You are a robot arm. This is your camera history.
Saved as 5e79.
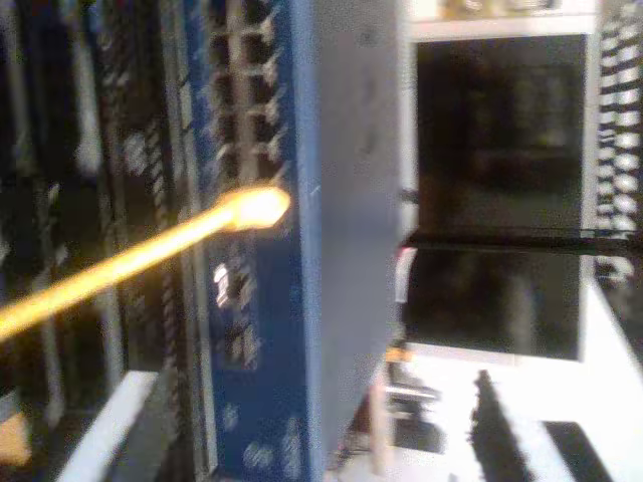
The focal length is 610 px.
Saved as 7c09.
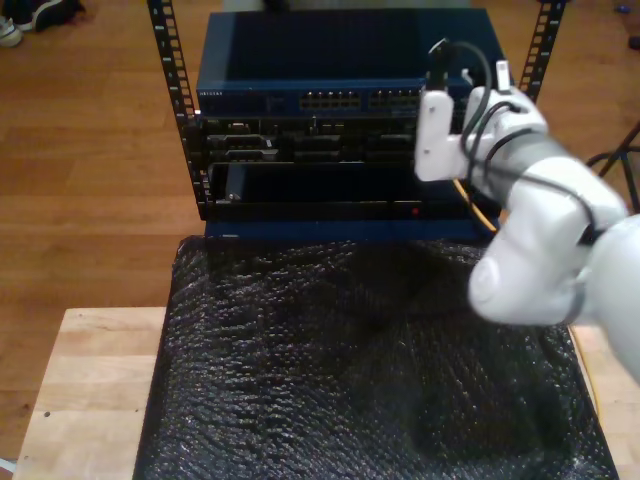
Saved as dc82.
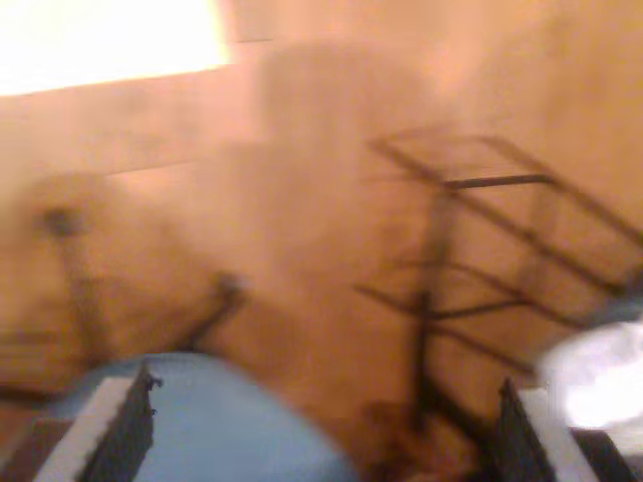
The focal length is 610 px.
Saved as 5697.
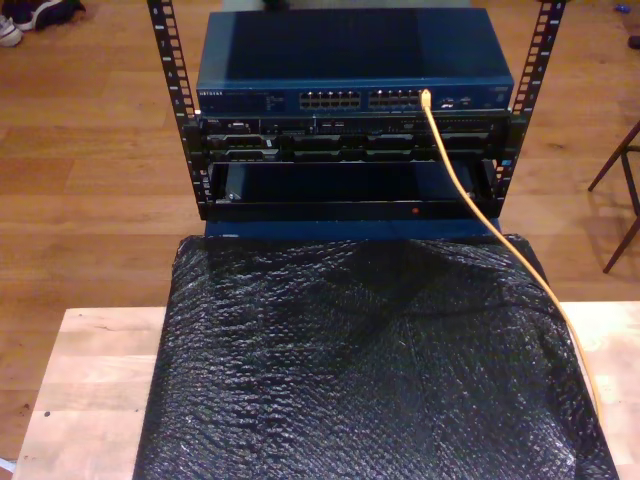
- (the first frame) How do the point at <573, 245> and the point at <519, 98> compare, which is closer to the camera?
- the point at <573, 245>
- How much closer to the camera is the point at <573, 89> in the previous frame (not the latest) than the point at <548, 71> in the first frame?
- 80cm
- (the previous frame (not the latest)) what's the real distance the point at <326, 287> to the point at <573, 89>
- roughly 24cm
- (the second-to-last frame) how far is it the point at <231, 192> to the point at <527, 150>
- roughly 24cm
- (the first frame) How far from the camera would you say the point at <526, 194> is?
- roughly 133cm
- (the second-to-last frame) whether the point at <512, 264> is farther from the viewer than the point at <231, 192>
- yes
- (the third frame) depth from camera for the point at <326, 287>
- roughly 44cm
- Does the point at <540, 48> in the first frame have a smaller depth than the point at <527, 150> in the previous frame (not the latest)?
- no
